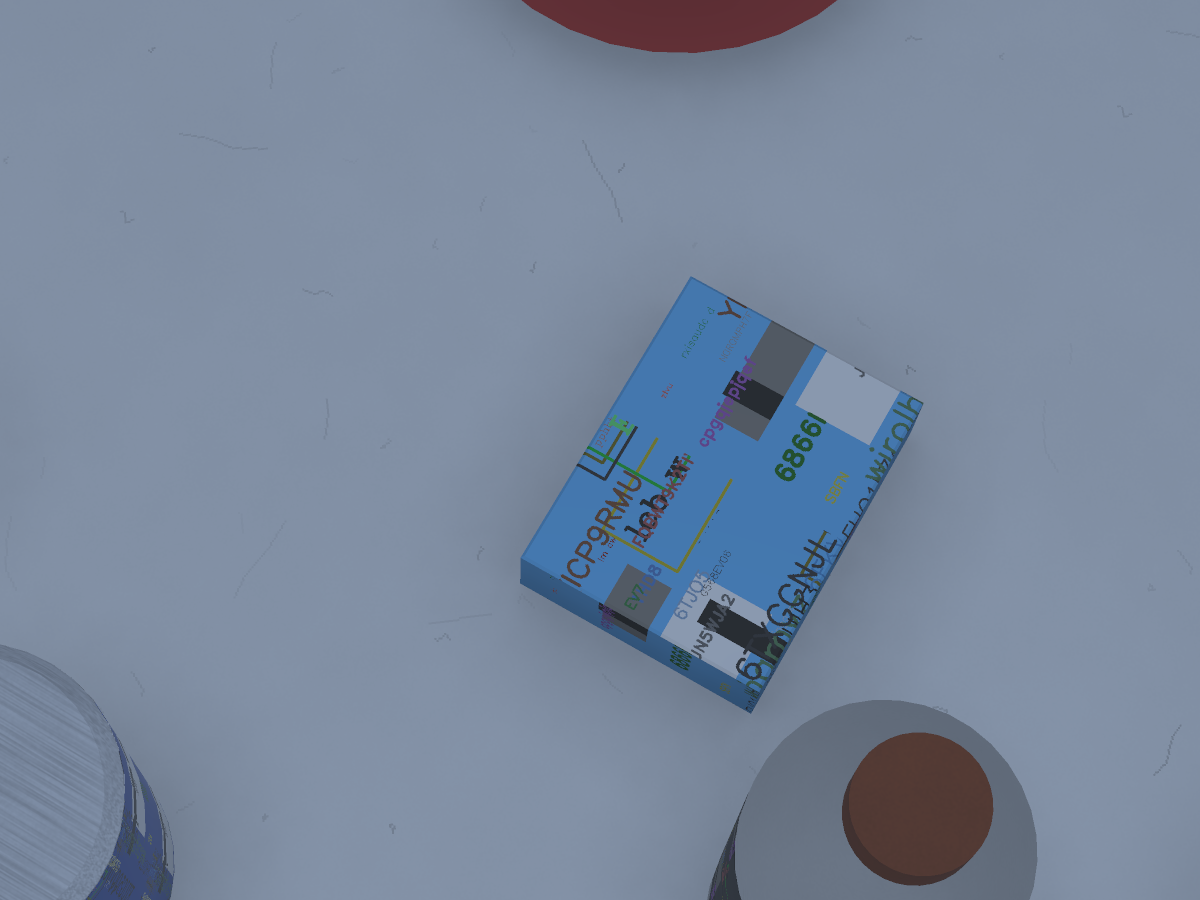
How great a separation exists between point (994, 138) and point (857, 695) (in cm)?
17.0

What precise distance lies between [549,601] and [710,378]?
75 millimetres

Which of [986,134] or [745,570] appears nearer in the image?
[745,570]

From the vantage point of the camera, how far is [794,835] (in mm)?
624

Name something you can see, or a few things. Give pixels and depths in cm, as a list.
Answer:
- box (719, 493): 76.2 cm

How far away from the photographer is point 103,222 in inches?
31.89

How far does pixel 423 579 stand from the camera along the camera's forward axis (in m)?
0.782

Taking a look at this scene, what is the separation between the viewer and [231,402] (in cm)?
79.5

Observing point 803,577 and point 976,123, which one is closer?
point 803,577

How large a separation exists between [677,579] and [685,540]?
1.1 cm

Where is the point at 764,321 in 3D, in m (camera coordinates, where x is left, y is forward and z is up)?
(-0.045, 0.776, 0.035)

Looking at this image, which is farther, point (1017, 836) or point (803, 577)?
point (803, 577)

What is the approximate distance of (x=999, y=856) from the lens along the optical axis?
623mm

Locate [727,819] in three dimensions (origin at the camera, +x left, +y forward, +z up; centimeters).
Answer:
(-3.4, 76.5, -9.9)

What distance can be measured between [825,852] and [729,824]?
15.1cm

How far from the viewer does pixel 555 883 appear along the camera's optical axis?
0.758m

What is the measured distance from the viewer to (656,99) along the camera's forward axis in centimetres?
82.6

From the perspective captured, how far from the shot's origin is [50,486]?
2.580 feet
